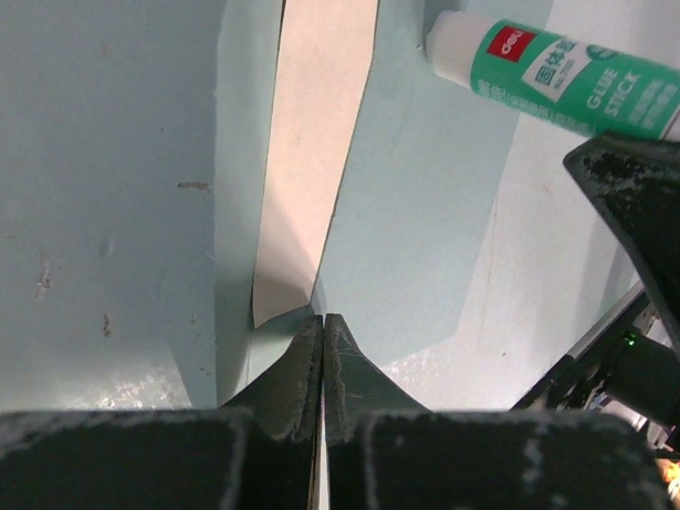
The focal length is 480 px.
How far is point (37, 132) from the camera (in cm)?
8.5
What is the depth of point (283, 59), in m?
0.11
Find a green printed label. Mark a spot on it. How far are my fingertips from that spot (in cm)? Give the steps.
Where the fingertips would meet: pixel (323, 327), depth ~ 14.9 cm
Green printed label: pixel (593, 89), depth ~ 11.0 cm
Ahead = object depth - fingertip depth = 11.0 - 14.9 = -3.9 cm
Right of the fingertips ~ 6.3 cm
Down from the fingertips ~ -6.0 cm
Distance = sqrt(ahead**2 + right**2 + down**2) = sqrt((-3.9)**2 + 6.3**2 + (-6.0)**2) = 9.5 cm
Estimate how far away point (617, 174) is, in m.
0.11
